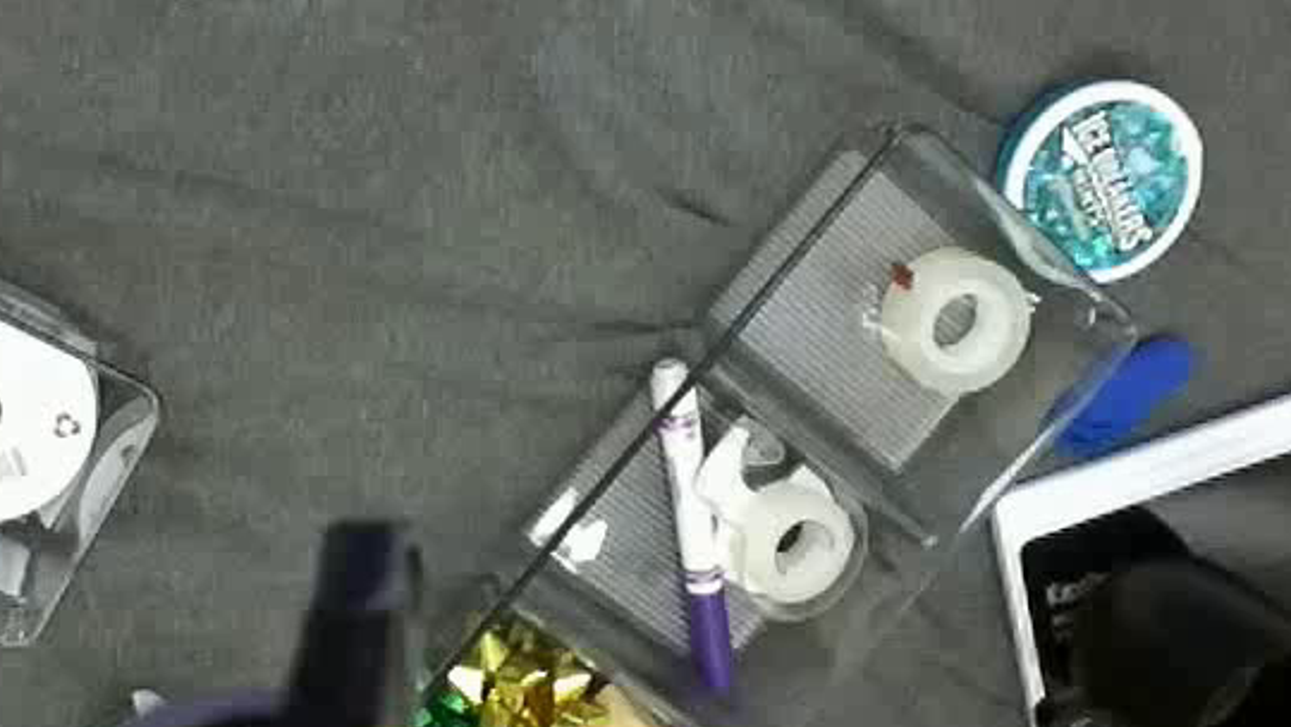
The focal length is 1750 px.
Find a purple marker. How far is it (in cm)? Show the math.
Location: (677, 407)
Endpoints: (668, 358), (721, 696)
Span in pixels = √((721 − 668)² + (696 − 358)²) = 342 px
Real span ≈ 13.6 cm
Distance = focal length × real span ÷ span in pixels = 1750 × 13.6 ÷ 342 = 69.6 cm
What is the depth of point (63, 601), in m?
0.657
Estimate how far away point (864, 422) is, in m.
0.685
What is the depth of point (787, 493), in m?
0.665
